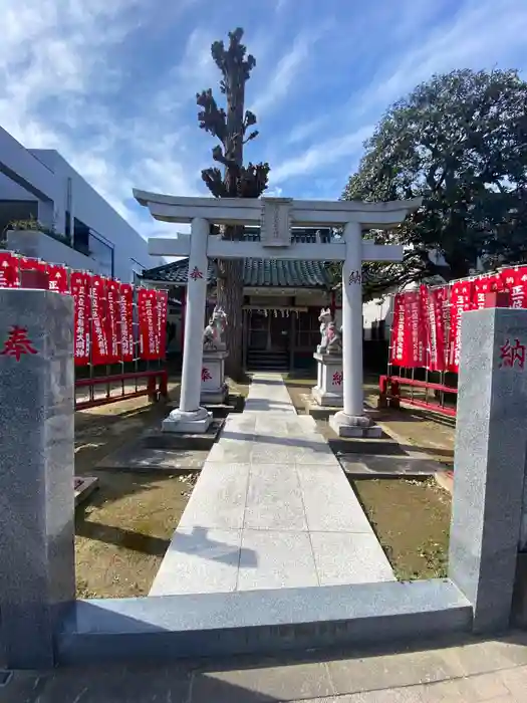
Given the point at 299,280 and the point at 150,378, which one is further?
the point at 299,280

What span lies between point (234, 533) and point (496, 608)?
1.97 m

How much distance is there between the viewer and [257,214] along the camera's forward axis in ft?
19.2

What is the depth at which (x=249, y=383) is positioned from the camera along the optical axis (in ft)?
40.1

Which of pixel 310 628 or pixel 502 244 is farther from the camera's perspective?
pixel 502 244

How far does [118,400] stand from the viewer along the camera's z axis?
749 cm

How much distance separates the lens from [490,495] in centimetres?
215

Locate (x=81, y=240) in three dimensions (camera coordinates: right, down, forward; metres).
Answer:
(-8.49, -5.19, 17.23)

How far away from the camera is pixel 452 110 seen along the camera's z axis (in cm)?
1023

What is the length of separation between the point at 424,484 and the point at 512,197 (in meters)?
8.98

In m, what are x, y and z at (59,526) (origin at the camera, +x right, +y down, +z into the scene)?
(-1.10, 0.94, 1.98)

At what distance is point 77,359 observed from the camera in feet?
21.6

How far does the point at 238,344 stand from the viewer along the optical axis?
12047 mm

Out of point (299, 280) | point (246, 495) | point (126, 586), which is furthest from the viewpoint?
point (299, 280)

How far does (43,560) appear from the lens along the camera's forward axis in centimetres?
187

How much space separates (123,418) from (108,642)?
236 inches

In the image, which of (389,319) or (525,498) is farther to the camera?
(389,319)

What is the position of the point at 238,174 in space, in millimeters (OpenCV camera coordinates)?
(-715, -5047, 10500)

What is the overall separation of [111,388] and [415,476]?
8685 millimetres

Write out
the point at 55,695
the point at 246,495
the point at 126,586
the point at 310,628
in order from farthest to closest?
the point at 246,495 > the point at 126,586 > the point at 310,628 > the point at 55,695

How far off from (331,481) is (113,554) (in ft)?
8.17

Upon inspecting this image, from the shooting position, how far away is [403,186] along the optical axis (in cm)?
1117

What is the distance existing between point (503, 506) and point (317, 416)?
5505 mm
